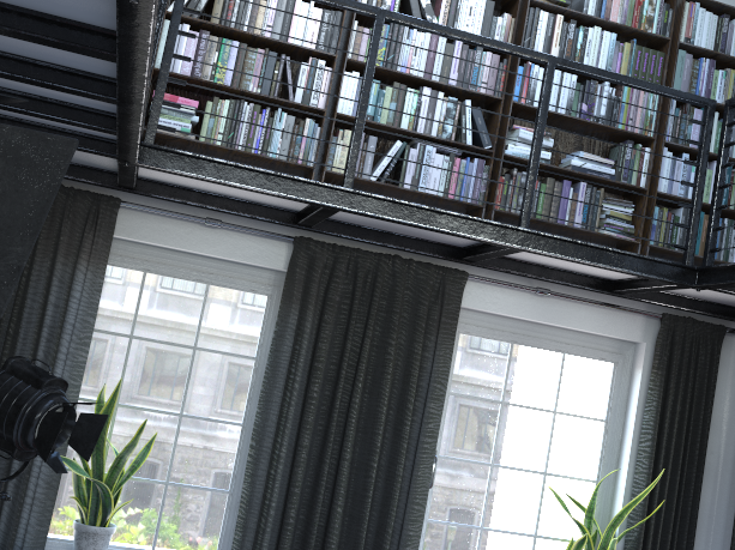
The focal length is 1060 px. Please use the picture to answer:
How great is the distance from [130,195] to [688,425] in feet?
10.6

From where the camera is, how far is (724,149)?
16.3ft

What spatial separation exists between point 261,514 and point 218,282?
1.19 m

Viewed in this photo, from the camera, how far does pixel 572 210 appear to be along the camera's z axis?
5.58 metres

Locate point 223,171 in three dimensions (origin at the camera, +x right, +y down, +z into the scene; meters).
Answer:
(-0.60, -0.43, 4.51)

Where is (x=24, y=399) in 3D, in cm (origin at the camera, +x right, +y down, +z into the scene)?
(-137, 50, 437)

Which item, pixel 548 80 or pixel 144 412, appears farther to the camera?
pixel 144 412

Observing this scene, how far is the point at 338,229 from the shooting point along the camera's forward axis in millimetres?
5497

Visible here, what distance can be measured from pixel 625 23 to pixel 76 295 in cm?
320

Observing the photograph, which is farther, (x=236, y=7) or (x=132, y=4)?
(x=236, y=7)

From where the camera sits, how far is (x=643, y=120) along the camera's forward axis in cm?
568

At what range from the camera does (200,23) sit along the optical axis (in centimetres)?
519

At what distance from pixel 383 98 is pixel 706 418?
2.52 m

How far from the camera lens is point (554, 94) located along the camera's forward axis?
220 inches

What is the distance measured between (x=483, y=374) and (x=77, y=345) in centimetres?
214

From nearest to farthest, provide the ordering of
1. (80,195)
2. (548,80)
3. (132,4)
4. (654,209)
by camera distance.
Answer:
1. (132,4)
2. (548,80)
3. (80,195)
4. (654,209)

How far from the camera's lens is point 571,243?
4.85 m

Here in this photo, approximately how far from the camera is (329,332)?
17.7 feet

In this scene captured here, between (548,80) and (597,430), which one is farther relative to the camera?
(597,430)

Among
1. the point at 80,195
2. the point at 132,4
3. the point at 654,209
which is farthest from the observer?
the point at 654,209

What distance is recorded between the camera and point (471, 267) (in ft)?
18.7

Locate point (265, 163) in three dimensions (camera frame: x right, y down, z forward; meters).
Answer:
(-0.51, -0.56, 5.35)

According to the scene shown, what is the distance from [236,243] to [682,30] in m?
2.72
